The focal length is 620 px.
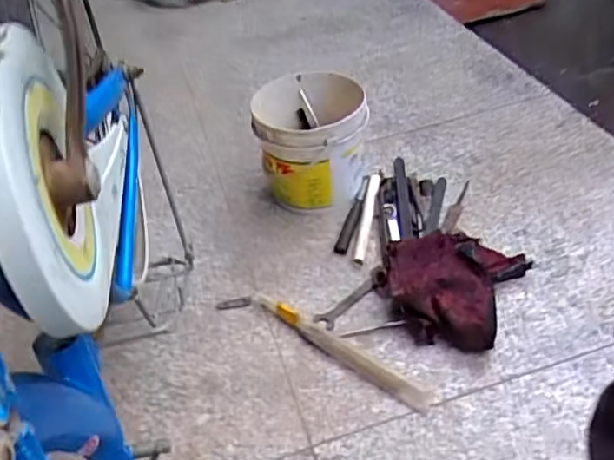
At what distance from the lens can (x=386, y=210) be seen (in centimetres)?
106.4

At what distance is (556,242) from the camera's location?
984 mm

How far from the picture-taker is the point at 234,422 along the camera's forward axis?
831 millimetres

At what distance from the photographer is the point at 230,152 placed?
47.70 inches

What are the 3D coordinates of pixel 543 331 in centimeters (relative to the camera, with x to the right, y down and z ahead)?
(33.3, 14.4, 87.3)

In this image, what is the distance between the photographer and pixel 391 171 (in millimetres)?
1154

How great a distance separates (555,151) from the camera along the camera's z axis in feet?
3.73

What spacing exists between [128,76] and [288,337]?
1.429 feet

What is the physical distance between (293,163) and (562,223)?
45.1 centimetres

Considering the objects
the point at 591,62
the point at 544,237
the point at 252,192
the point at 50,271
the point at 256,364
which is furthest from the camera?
the point at 591,62

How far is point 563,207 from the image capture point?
1033 millimetres

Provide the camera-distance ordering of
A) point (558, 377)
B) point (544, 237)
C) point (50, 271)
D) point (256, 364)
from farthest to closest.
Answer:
point (544, 237) → point (256, 364) → point (558, 377) → point (50, 271)

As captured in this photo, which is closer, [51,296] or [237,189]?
[51,296]

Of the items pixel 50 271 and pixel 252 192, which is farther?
pixel 252 192

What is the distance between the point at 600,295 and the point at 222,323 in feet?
1.84

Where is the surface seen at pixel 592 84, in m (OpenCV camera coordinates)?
(0.664, -0.338, 1.436)

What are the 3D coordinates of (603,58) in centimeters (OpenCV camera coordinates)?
(71.7, -41.5, 149.7)

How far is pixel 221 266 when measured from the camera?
1.04 metres

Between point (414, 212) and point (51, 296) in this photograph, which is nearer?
point (51, 296)

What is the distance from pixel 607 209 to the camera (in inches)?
39.83

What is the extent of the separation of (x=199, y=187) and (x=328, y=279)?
34.8 cm

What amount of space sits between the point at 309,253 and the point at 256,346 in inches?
8.00

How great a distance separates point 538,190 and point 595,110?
1.506 ft
